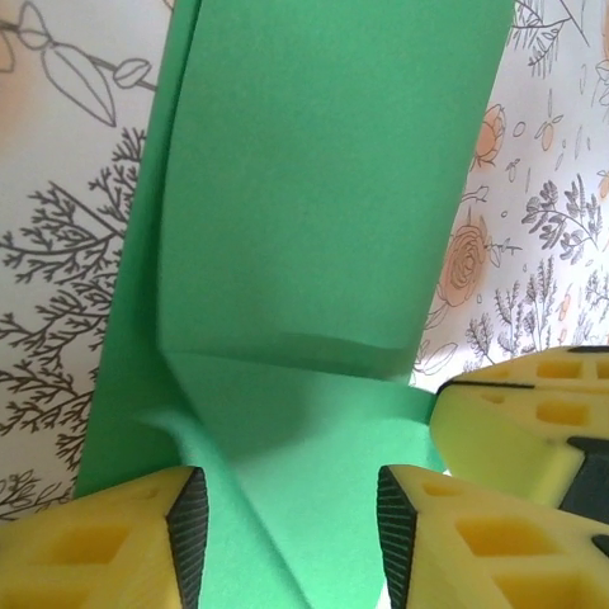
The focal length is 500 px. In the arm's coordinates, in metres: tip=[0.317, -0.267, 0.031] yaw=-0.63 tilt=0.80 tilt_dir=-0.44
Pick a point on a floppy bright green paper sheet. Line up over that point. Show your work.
Floppy bright green paper sheet: at (314, 126)
Where the gripper would land: (243, 455)
Offset right in the image ≈ 0.019 m
Offset up in the image ≈ 0.065 m
Image right, in the arm's axes = (cos(yaw), sin(yaw)) = (cos(-0.63), sin(-0.63)) = (0.808, -0.589)
Image up, in the arm's axes = (-sin(yaw), cos(yaw)) = (0.589, 0.808)
Move = offset right * image right + offset up * image up = 0.019 * (0.808, -0.589) + 0.065 * (0.589, 0.808) = (0.054, 0.041) m
Goal = tip + move = (0.317, -0.267) + (0.054, 0.041) = (0.371, -0.226) m
Length of the move = sqrt(0.054^2 + 0.041^2) = 0.068 m
Lined up to begin with (within 0.02 m)? 0.068 >= 0.02, so no
